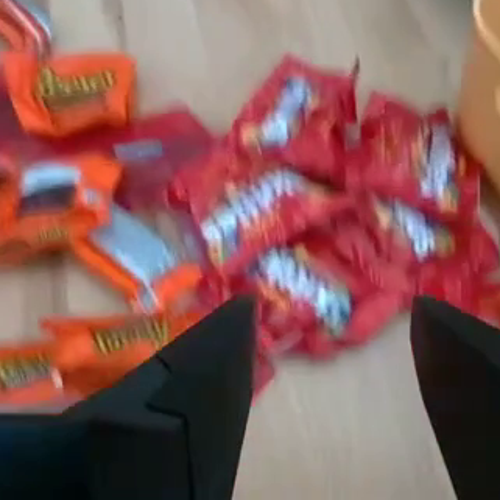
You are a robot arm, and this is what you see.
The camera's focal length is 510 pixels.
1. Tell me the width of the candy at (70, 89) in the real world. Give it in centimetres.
6.1
